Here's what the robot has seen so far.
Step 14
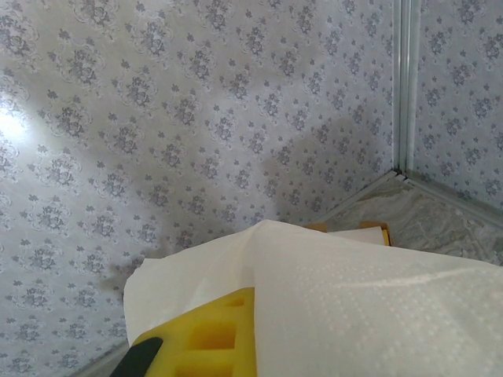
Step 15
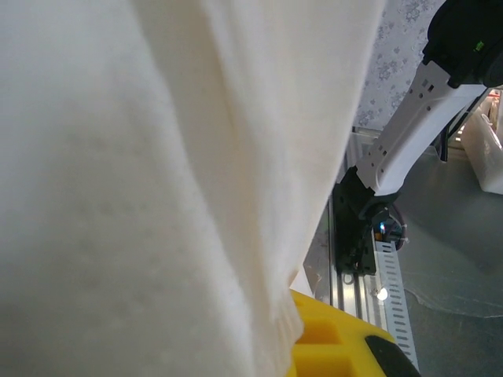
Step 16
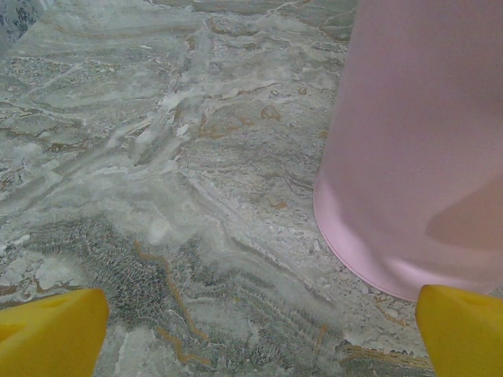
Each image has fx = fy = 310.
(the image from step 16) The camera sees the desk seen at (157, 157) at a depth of 19 centimetres.
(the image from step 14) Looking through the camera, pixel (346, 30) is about 66 centimetres away.
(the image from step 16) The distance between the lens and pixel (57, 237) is 16 centimetres.
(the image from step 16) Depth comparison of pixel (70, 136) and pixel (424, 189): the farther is pixel (70, 136).
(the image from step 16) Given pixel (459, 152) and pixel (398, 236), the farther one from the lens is pixel (398, 236).
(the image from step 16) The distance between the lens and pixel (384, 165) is 10 centimetres.
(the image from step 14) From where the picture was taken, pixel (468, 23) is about 61 centimetres away.
